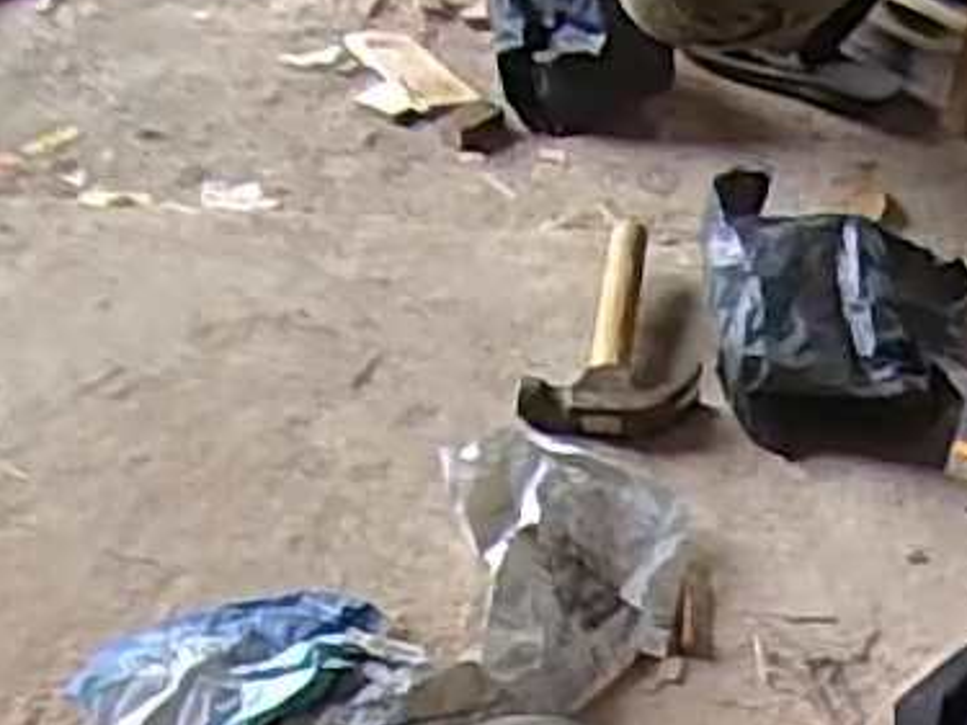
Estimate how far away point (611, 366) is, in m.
1.09
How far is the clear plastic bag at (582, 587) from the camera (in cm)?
91.9
